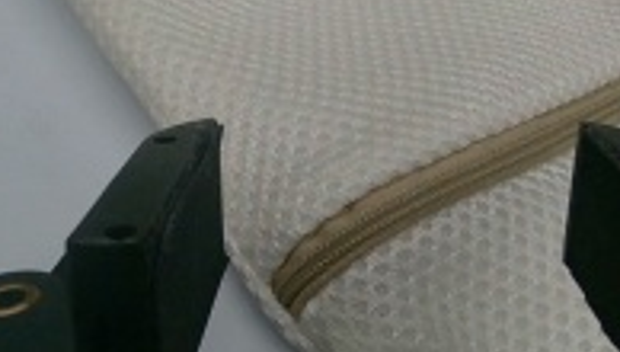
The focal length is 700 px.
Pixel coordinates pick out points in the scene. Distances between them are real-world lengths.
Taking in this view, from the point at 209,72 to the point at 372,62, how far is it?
4.1 centimetres

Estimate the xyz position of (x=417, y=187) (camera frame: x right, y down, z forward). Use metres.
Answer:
(0.022, 0.002, 0.145)

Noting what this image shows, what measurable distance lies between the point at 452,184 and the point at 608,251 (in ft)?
0.203

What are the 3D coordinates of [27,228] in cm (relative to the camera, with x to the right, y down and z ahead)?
(-5.9, 1.1, 14.8)

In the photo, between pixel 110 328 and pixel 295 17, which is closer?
pixel 110 328

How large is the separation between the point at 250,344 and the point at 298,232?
2.3cm

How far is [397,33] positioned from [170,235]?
0.409ft

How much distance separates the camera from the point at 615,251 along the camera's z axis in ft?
0.286

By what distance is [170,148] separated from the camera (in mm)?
92

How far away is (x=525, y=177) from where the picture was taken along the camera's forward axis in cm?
15.7

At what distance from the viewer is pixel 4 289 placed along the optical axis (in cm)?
7.0

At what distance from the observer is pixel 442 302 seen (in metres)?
0.129

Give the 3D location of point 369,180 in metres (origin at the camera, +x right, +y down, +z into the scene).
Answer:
(0.012, 0.001, 0.143)

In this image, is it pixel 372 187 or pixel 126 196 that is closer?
pixel 126 196

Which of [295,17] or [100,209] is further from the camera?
[295,17]

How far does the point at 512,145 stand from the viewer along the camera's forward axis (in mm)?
162

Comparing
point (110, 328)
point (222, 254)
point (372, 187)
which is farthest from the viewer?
point (372, 187)

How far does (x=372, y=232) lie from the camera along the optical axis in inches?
5.39

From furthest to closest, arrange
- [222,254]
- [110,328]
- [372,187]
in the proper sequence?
1. [372,187]
2. [222,254]
3. [110,328]

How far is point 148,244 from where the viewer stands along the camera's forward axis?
7.1 centimetres

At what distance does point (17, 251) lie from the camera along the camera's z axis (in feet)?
0.478

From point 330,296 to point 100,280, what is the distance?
0.064 meters
